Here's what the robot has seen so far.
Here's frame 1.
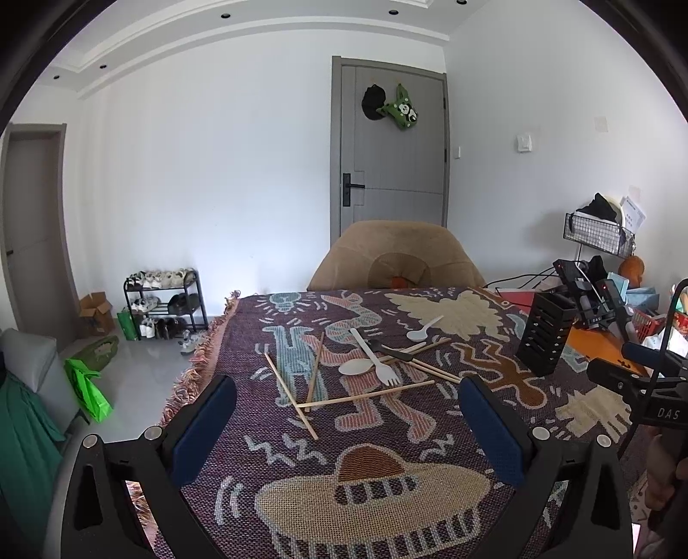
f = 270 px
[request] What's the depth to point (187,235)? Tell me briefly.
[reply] Measured from the camera, point (187,235) is 1.671 m away.
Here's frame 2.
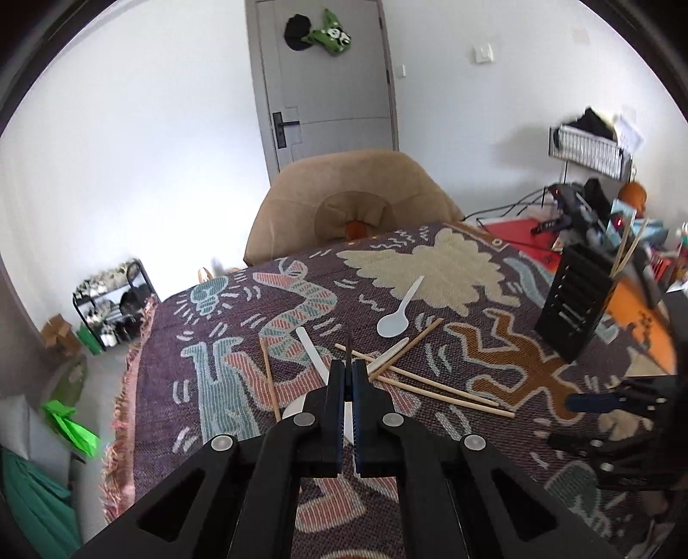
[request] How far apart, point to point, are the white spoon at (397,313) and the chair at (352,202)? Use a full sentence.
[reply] Going straight from the white spoon at (397,313) to the chair at (352,202) covers 0.436 m.
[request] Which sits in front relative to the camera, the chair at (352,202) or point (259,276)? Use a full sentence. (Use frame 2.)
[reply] For the chair at (352,202) versus point (259,276), closer to the camera is point (259,276).
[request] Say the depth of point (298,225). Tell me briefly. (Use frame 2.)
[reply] Point (298,225) is at a depth of 0.641 m.
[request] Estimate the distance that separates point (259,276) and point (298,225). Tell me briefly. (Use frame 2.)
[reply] Between point (259,276) and point (298,225), the distance is 0.237 m.
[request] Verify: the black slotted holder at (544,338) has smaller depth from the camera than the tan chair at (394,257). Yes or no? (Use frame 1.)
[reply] yes
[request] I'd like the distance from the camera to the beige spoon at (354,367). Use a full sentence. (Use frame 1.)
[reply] The beige spoon at (354,367) appears at a camera distance of 0.379 m.
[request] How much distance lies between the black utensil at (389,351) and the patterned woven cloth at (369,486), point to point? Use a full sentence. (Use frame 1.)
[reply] The straight-line distance between the black utensil at (389,351) and the patterned woven cloth at (369,486) is 0.237 m.
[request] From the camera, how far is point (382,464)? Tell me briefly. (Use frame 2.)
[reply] The distance between the lens and point (382,464) is 0.066 m.
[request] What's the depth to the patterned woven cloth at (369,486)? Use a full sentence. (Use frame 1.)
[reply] The depth of the patterned woven cloth at (369,486) is 0.210 m.
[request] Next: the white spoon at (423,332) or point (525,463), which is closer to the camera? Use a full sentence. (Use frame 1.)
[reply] Weighing the white spoon at (423,332) against point (525,463) for camera distance, the nearer is point (525,463).
